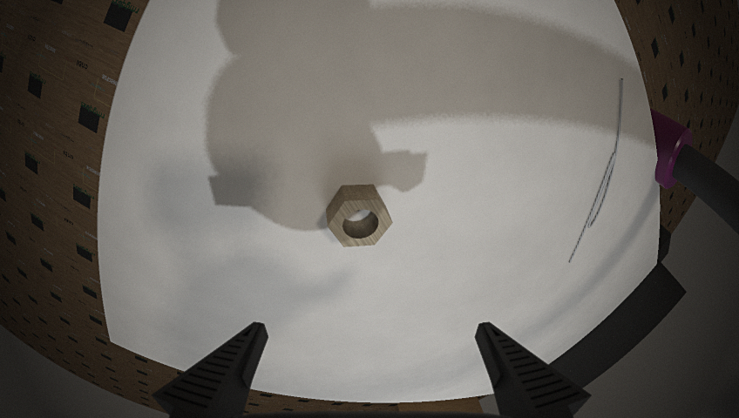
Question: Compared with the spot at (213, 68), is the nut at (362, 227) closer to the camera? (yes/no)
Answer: No.

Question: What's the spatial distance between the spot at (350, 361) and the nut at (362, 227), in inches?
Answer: 8.1 in.

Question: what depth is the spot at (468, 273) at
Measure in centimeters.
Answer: 22.9 cm.

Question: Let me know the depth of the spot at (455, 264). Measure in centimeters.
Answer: 21.8 cm.

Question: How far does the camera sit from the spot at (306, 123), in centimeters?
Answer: 13.4 cm.

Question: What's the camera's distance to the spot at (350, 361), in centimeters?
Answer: 28.8 cm.

